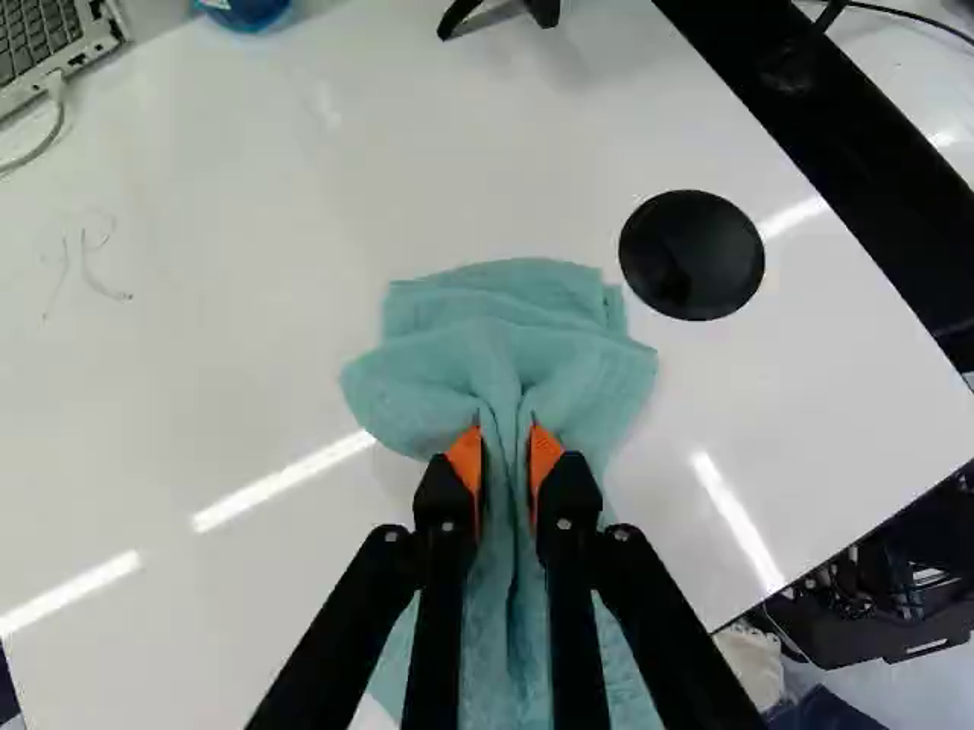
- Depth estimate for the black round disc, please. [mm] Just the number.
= 229
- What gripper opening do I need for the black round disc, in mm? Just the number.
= 89
